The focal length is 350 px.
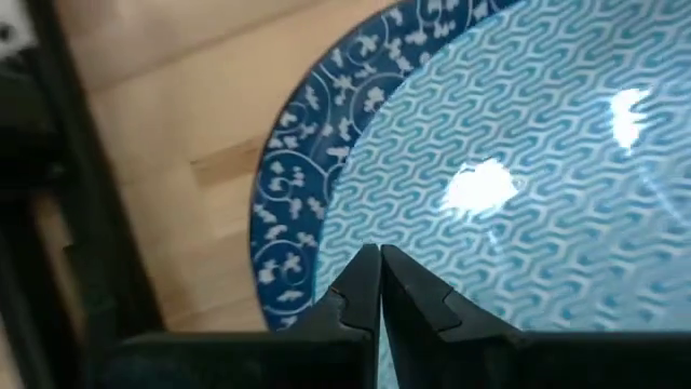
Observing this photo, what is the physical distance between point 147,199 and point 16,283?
0.252 ft

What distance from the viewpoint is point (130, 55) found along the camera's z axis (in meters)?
0.190

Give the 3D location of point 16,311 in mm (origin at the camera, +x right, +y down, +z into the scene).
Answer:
(-174, 59, 181)

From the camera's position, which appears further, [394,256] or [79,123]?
[79,123]

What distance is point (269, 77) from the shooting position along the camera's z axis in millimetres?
182

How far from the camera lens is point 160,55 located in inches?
7.40

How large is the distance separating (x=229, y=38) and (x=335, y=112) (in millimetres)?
82

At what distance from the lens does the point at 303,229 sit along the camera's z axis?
0.151 metres

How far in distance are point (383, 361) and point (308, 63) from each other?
145mm

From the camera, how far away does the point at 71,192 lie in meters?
0.174

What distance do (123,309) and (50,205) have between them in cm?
8.4

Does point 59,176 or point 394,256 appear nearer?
point 394,256

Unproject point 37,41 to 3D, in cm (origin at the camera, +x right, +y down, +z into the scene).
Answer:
(-15.6, -7.8, 17.3)

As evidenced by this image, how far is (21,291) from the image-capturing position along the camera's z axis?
182 millimetres

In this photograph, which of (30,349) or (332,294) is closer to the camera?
(332,294)

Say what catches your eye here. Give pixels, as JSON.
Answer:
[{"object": "light blue wave-patterned bowl", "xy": [518, 162]}]

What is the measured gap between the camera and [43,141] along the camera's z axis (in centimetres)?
16.4

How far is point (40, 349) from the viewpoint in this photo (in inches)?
7.12
